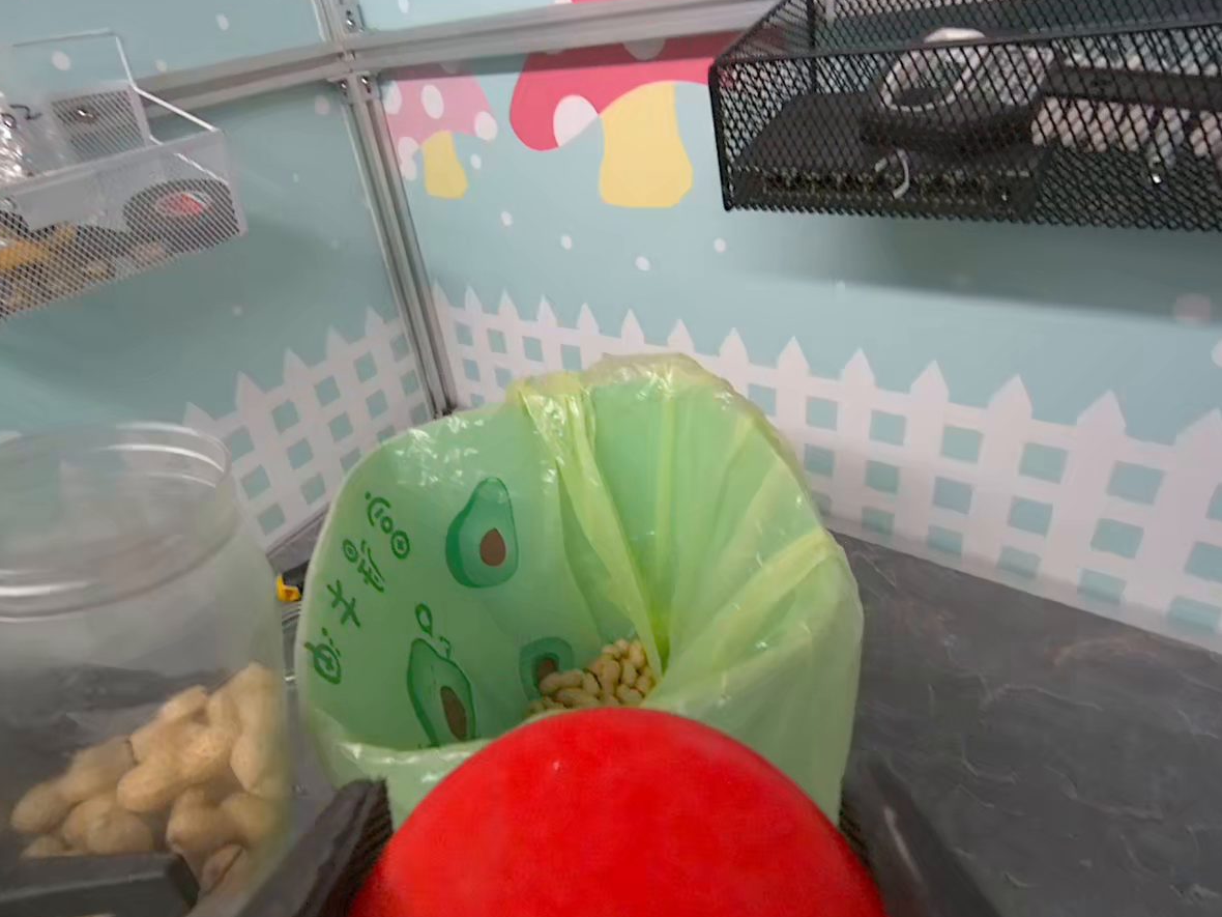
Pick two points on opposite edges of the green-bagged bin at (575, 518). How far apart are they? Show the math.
Real size ≈ 22.5 cm
Edges: (305, 588), (854, 585)
Apparent size = √((854 - 305)² + (588 - 585)²) = 549 px
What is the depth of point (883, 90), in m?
0.365
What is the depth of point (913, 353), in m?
0.586
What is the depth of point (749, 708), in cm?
24.2
